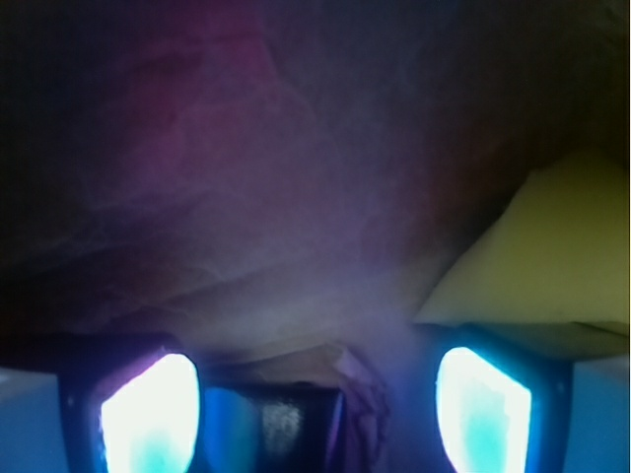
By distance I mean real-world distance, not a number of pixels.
Input: Measure how far the point at (x=400, y=167) and the point at (x=95, y=83) are from each other. Reply in plain English.
Output: Measured point to point, the point at (x=400, y=167) and the point at (x=95, y=83) are 9 cm apart.
Input: What is the direct line distance between the point at (x=194, y=40) and the point at (x=379, y=133)? Reply in plain English.
Output: The vector from the point at (x=194, y=40) to the point at (x=379, y=133) has a length of 6 cm.
Input: What's the depth to the point at (x=196, y=63)? Reply in plain English.
Output: Along the camera's viewing axis, the point at (x=196, y=63) is 9 cm out.
Input: Guess how far the point at (x=100, y=74) is from the lens. Reply in plain English.
Output: Along the camera's viewing axis, the point at (x=100, y=74) is 9 cm out.
Input: I'd like the distance from the camera to the point at (x=400, y=167). Reply in plain English.
Output: The camera sees the point at (x=400, y=167) at a depth of 9 cm.
Input: Estimate how far from the lens the point at (x=275, y=152) is. Reply in plain English.
Output: By my estimate, the point at (x=275, y=152) is 9 cm from the camera.
Input: What's the distance between the point at (x=275, y=152) and the point at (x=100, y=74)? Reply in plain English.
Output: The straight-line distance between the point at (x=275, y=152) and the point at (x=100, y=74) is 5 cm.
